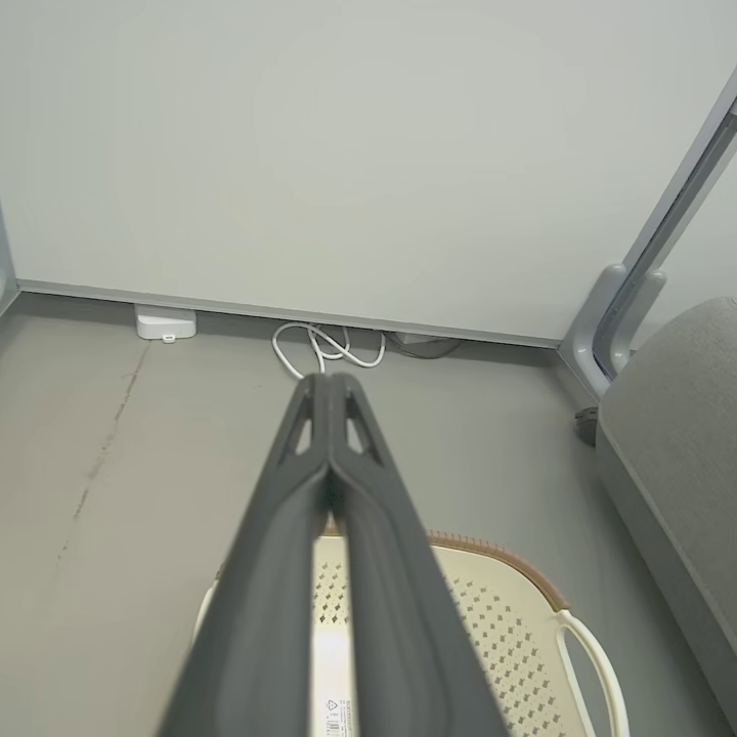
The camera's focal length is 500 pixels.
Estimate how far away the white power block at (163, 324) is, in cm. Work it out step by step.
True size ≈ 9.1 cm
Edges: (136, 321), (195, 328)
Apparent size = √((195 - 136)² + (328 - 321)²) = 59 px
Depth = focal length · true size / apparent size = 500 · 9.1 / 59 = 77.1 cm
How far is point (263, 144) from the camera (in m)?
0.638
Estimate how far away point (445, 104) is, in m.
0.628
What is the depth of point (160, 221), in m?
0.691
